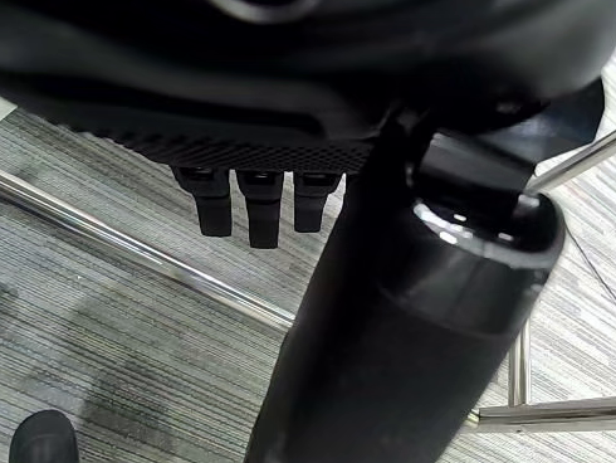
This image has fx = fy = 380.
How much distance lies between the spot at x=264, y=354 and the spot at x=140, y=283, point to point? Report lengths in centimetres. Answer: 22.3
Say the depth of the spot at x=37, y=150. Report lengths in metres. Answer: 0.602
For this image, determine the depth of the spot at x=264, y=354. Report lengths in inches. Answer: 24.0
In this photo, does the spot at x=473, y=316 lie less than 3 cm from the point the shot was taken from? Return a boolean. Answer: False
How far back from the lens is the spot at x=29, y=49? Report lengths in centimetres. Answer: 4.7
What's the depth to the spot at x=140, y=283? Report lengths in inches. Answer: 23.0
